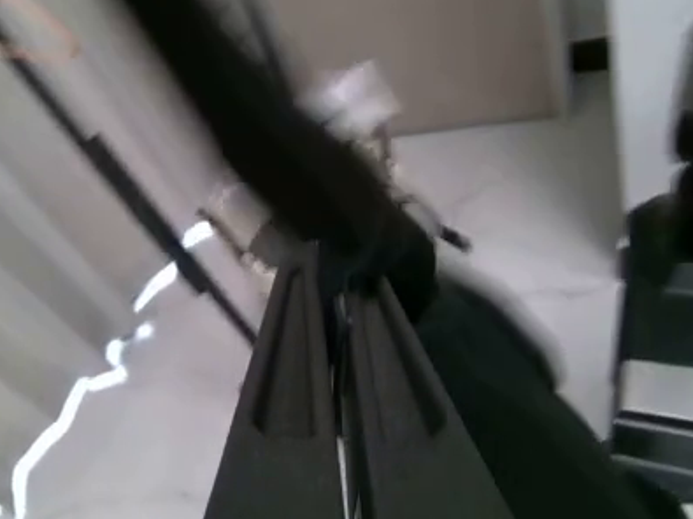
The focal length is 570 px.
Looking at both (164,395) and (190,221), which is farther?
(190,221)

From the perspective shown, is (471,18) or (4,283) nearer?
(4,283)

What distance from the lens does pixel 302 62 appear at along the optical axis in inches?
71.18

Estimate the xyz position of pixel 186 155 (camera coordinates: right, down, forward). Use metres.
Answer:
(-0.506, -0.332, 1.774)

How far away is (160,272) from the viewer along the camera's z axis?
1.705 metres

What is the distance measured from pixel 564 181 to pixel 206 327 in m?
0.974

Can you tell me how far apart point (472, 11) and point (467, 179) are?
43.2 centimetres

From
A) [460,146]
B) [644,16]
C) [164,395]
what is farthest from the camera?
[460,146]

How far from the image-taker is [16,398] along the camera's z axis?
4.343ft

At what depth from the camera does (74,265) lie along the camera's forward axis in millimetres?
1402

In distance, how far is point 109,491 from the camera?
1235 millimetres

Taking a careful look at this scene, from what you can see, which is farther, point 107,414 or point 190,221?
point 190,221

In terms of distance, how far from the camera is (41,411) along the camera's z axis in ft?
4.531

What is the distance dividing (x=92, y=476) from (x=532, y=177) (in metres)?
1.297

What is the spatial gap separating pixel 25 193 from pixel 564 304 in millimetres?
1227

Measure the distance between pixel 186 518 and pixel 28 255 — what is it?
725mm

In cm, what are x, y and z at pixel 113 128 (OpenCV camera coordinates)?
(-64.7, -36.4, 152.6)

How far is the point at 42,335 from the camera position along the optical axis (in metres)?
1.354

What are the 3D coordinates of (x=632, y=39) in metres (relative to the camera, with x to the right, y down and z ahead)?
(0.394, -0.306, 0.852)

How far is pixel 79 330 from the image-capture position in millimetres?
1423

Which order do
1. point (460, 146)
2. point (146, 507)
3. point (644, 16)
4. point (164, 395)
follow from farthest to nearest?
point (460, 146) > point (164, 395) > point (146, 507) > point (644, 16)

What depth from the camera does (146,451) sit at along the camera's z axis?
1.281 metres

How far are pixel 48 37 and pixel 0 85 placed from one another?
18.9cm
